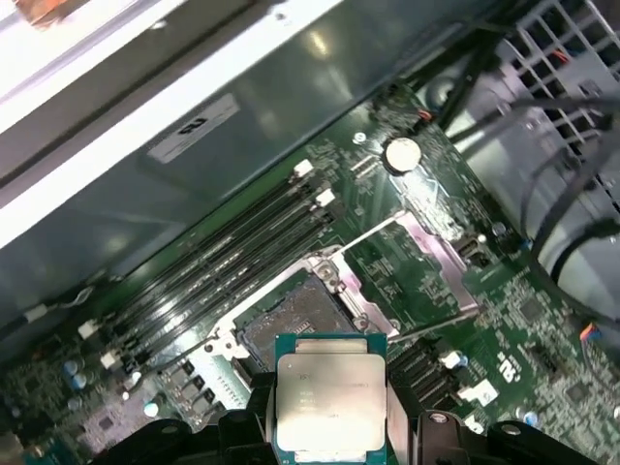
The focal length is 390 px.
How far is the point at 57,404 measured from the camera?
223 mm

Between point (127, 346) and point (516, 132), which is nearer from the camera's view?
point (127, 346)

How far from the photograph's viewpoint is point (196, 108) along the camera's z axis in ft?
0.265

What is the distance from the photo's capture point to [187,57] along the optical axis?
0.079 meters

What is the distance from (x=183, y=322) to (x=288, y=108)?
0.454 ft

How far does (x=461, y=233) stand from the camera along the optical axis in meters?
0.232

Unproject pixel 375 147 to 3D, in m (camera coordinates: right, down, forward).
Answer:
(0.040, -0.053, 0.231)

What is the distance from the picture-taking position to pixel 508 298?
23.2 cm

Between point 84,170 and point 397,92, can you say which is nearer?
point 84,170

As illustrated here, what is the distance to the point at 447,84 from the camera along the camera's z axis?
24.9cm

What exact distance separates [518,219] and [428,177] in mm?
69

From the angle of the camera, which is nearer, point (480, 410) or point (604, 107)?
point (604, 107)

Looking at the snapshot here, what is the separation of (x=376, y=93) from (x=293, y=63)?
122mm

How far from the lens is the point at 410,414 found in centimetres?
11.4

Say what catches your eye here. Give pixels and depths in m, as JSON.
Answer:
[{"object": "open socket", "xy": [291, 325], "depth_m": 0.225}]

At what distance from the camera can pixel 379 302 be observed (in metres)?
0.230

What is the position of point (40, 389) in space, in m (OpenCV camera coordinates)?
(-0.157, 0.090, 0.223)

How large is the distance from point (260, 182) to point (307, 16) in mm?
152
